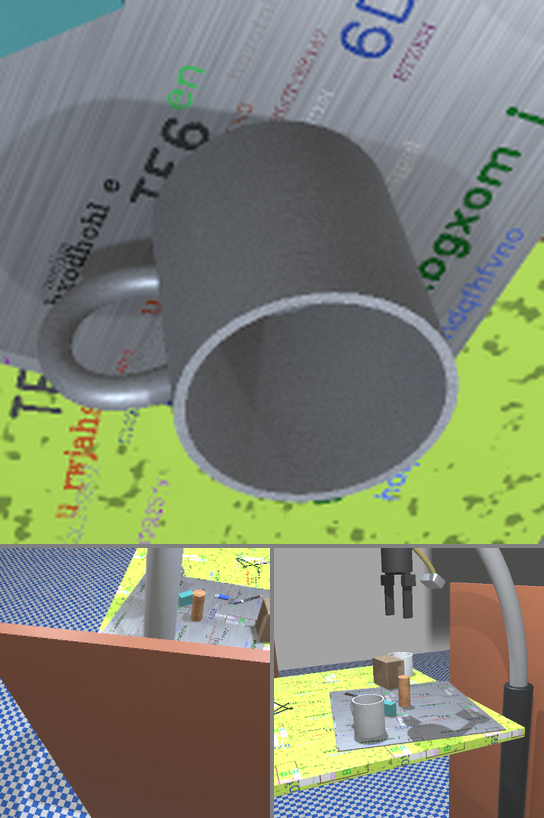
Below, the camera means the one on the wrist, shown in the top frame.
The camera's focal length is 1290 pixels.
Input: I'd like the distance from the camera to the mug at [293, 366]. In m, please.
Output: 0.41m
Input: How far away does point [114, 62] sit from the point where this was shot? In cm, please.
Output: 37cm
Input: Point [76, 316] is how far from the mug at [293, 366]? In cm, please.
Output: 7cm
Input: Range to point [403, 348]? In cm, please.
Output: 38cm
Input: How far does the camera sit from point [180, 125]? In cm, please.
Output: 38cm
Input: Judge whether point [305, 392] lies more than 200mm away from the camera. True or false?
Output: True
